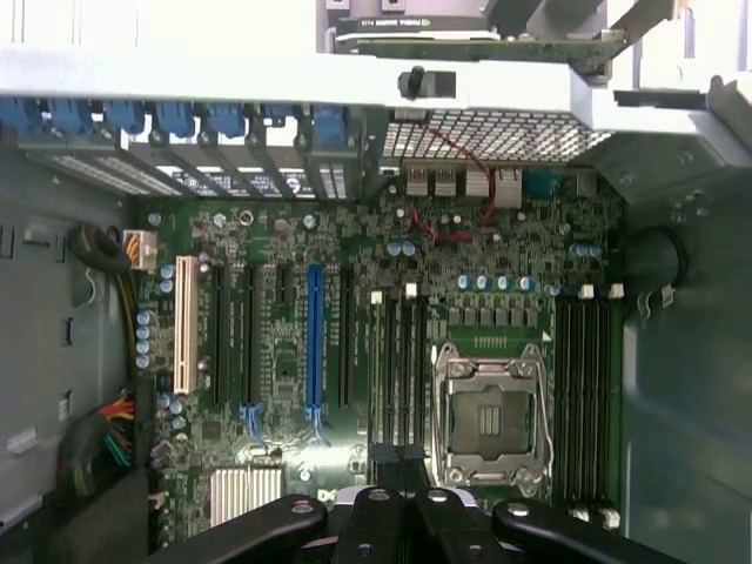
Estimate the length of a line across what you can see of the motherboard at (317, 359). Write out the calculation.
Physical size ≈ 32.2 cm
Edges: (144, 373), (620, 337)
Size in the image = sqrt((620 - 144)^2 + (373 - 337)^2) = 477 px
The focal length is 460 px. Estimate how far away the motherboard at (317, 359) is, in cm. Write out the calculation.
Distance = focal length * physical size / size in the image = 460 * 32.2 / 477 = 31.1 cm
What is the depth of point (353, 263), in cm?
31.1
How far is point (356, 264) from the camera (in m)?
0.311
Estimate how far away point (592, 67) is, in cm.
27.9
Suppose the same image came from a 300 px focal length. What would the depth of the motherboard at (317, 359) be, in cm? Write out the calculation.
Distance = focal length * physical size / size in the image = 300 * 32.2 / 477 = 20.3 cm
